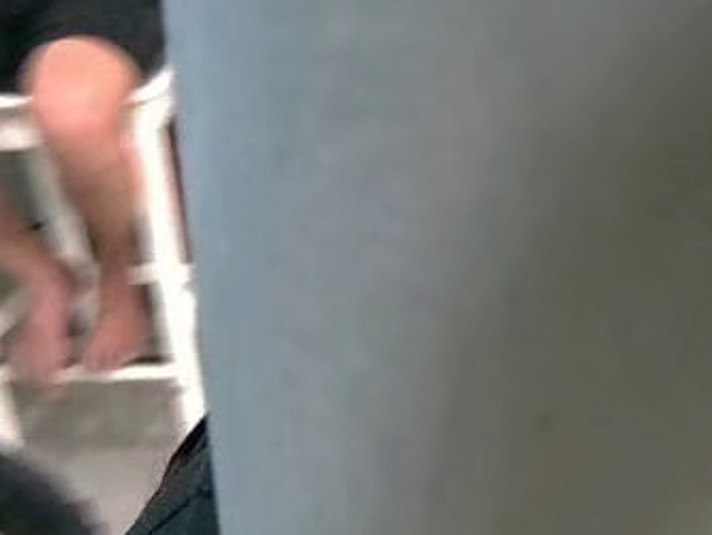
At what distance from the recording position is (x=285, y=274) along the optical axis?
57 millimetres

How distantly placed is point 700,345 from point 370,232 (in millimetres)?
21

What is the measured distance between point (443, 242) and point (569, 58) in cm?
1.3

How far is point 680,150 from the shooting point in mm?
49

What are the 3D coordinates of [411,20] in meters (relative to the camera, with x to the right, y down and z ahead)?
(0.003, -0.014, 0.050)

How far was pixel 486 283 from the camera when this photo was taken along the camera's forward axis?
5.2 centimetres

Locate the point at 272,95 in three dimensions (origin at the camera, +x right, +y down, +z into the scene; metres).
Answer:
(-0.005, -0.011, 0.055)

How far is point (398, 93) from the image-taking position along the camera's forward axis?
0.166 ft

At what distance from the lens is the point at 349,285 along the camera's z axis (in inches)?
2.15

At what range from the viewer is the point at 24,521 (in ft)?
0.872

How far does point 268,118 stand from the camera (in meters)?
0.055

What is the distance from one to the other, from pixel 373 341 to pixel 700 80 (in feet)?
0.081

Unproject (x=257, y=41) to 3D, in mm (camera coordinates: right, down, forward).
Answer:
(-6, -14, 55)

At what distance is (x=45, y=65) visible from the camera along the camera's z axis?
95.0 cm

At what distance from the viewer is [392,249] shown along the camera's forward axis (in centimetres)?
5.3

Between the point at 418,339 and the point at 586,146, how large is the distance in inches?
0.60

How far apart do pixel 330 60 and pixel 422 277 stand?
0.014m
